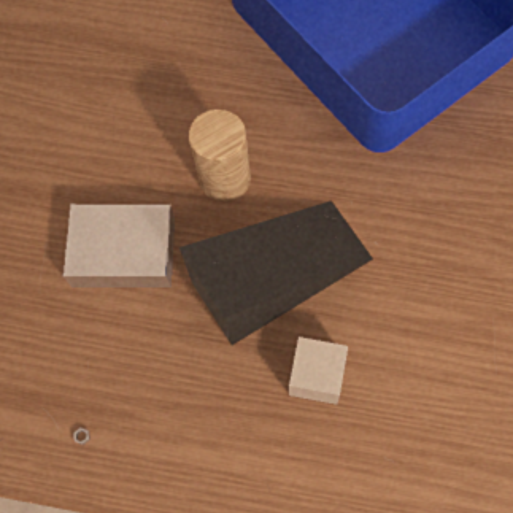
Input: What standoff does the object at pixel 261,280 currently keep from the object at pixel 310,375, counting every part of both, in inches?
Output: 1.1 in.
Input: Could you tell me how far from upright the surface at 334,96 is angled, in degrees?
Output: 0 degrees.
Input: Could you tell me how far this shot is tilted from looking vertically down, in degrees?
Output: 21 degrees.
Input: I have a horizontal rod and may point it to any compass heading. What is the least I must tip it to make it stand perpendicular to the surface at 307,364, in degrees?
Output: 90 degrees.
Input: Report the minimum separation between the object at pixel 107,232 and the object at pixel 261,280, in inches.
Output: 0.6 in.
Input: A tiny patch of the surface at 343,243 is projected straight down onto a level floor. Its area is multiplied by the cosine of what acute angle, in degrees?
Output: 30 degrees.
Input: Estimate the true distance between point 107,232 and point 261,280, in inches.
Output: 4.7 in.
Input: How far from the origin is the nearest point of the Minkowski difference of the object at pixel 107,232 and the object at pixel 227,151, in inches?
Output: 1.1 in.
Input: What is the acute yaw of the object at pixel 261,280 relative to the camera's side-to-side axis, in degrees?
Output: 32 degrees.
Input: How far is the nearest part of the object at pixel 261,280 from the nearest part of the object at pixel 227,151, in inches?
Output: 1.5 in.
